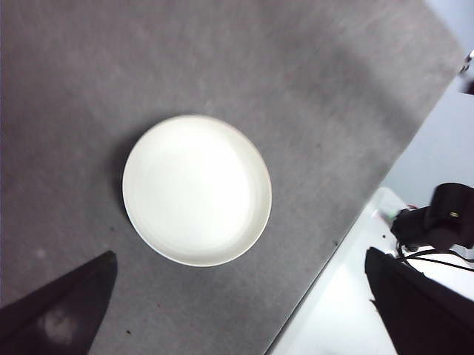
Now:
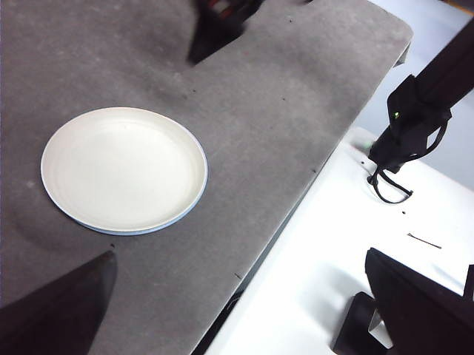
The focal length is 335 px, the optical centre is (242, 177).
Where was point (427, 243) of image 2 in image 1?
hidden
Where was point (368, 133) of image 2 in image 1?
[395, 198]
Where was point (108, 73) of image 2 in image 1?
[129, 96]
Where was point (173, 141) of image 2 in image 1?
[198, 203]
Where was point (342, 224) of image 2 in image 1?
[352, 309]
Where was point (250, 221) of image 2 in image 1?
[266, 304]
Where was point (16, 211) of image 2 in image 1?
[24, 289]
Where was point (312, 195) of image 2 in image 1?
[330, 274]
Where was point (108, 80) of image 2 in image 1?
[129, 106]
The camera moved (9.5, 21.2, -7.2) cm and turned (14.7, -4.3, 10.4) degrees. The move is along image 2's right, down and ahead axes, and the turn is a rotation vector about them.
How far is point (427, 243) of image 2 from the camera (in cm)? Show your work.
In image 1: hidden, so can't triangulate
Estimated depth ≈ 51.4 cm
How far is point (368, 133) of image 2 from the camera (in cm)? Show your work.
In image 1: (395, 198)
Lens distortion: small
Corrected for the turn = (395, 198) rotated by (-14.7, 4.3, -10.4) degrees = (443, 256)
Shift in y = 256 − 133 = 123 px
Pixels from centre = 256 − 177 = 79 px
Depth = (focal length × move down − pixels from centre × move ahead) ÷ shift = (335 × 21.2 − 79 × (-7.2)) ÷ 123 = (7102 − (-568.8)) ÷ 123 = 7670.8 ÷ 123 = 62.4 cm
